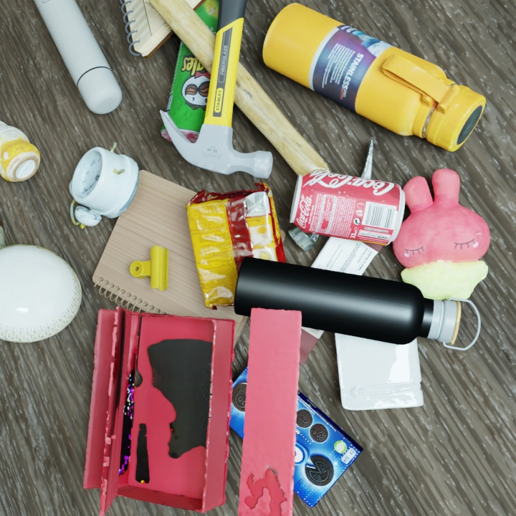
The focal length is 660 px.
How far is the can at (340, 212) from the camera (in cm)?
67.0
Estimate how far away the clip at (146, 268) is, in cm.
79.7
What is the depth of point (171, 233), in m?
0.791
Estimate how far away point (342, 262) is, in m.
0.710
